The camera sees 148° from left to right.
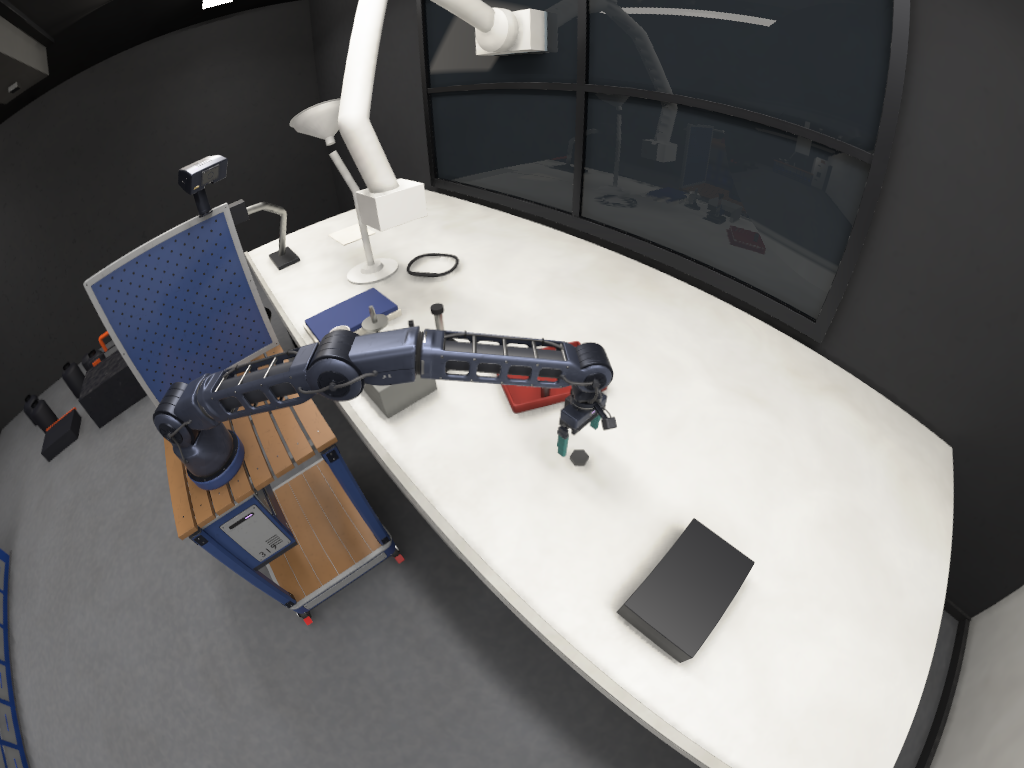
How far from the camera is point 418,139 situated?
2.656 meters

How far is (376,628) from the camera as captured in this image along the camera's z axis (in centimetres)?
133.1

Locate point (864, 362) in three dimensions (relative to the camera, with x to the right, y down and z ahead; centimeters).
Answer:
(144.1, -8.8, 116.2)

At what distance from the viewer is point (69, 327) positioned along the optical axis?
2.525 metres

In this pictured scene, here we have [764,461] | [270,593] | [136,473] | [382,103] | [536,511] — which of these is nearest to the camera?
[536,511]

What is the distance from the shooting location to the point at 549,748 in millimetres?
985

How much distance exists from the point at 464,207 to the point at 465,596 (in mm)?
2301

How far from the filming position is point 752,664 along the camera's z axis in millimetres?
570

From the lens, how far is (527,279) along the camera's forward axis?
1685mm

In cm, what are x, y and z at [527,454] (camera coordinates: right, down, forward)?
(4.0, 18.2, 101.0)

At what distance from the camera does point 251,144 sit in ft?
10.962

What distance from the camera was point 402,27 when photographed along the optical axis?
6.703ft

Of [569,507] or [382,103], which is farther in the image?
[382,103]

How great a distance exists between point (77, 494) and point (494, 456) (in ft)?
10.957

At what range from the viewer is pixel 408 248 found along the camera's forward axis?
1988 mm

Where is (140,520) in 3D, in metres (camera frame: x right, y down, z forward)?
(-2.268, 0.834, 1.548)

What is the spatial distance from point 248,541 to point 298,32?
5268mm

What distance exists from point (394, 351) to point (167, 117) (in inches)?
191.53

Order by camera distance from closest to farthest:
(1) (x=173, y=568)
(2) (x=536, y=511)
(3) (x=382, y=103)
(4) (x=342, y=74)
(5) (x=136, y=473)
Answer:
(2) (x=536, y=511) < (1) (x=173, y=568) < (5) (x=136, y=473) < (3) (x=382, y=103) < (4) (x=342, y=74)

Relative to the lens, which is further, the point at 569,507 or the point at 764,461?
the point at 764,461

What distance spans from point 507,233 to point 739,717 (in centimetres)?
224.3

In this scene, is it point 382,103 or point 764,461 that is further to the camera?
point 382,103

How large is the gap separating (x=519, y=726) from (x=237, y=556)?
1138 mm
